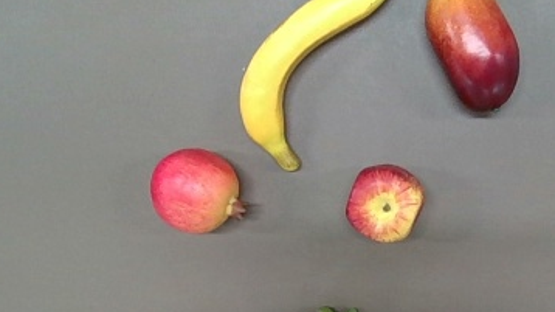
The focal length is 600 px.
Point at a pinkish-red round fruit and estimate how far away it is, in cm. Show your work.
Position in the image: (194, 185)
Opposite edges: (151, 190), (239, 190)
Span in the image = 239 − 151 = 88 px
Actual span ≈ 7.6 cm
Depth = focal length × actual span / span in the image = 600 × 7.6 / 88 = 51.8 cm
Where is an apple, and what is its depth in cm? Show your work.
Position in the image: (385, 202)
Opposite edges: (368, 238), (399, 168)
Span in the image = √((399 − 368)² + (238 − 168)²) = 77 px
Actual span ≈ 6.5 cm
Depth = focal length × actual span / span in the image = 600 × 6.5 / 77 = 50.6 cm
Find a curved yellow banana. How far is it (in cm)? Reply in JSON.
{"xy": [346, 3], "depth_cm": 50.0}
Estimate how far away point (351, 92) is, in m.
0.553
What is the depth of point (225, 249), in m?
0.601
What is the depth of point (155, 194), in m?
0.529
